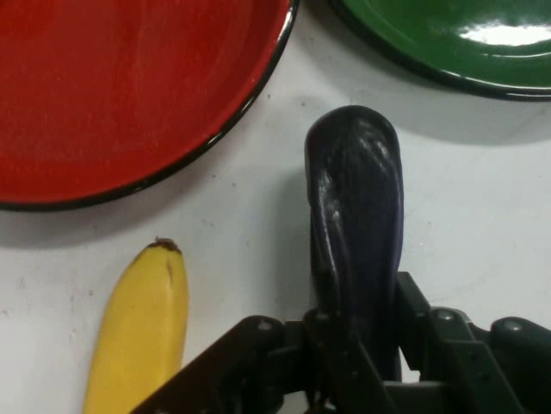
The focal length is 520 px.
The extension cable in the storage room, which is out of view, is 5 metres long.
quick q: the eggplant located at <358, 208> under 7.1 cm from the cam?
No
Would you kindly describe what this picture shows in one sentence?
A black gripper is at an eggplant on a white surface, with a banana at the lower left, a red plate at the upper left and a green plate at the upper right.
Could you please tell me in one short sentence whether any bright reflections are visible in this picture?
Yes, there is a bright white reflection on the green plate.
What's the 3D distance pixel <266, 19> to the eggplant located at <358, 208>? Tell me briefly.
roughly 11.4 cm
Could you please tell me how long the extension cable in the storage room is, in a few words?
It is 5 metres long.
From where this photo was taken, how far away is the banana located at <143, 319>? Tell me briefly.
18.8 cm.
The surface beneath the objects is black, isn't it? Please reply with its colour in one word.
White.
